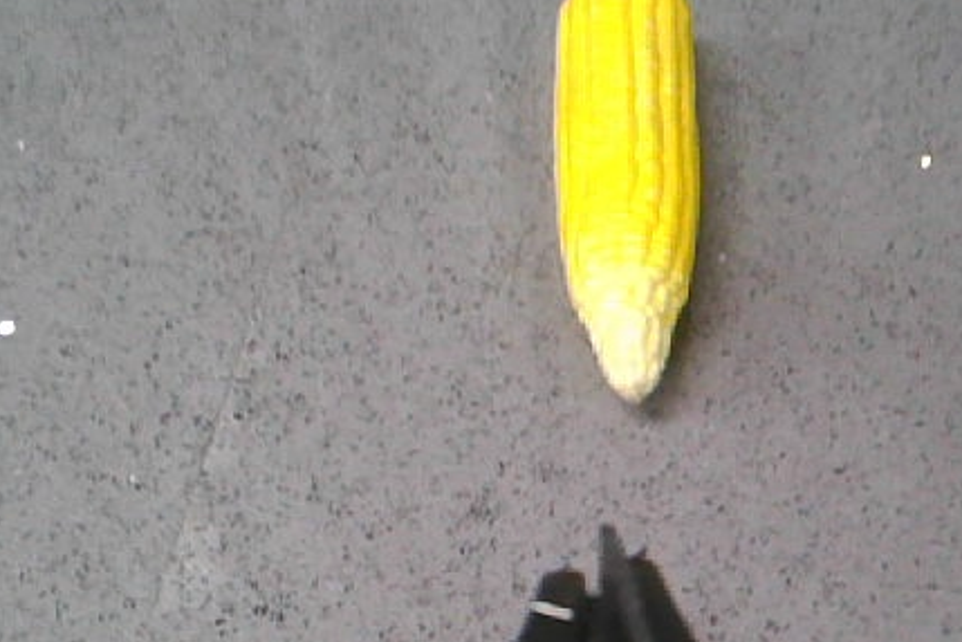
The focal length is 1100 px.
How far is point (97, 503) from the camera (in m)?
0.321
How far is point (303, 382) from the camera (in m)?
0.346
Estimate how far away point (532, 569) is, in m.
0.306
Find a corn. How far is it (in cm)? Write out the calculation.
Location: (629, 167)
Endpoints: (557, 179), (698, 179)
Apparent size = 698 - 557 = 141 px
Real size: about 4.5 cm
Depth = focal length * real size / apparent size = 1100 * 4.5 / 141 = 35.1 cm
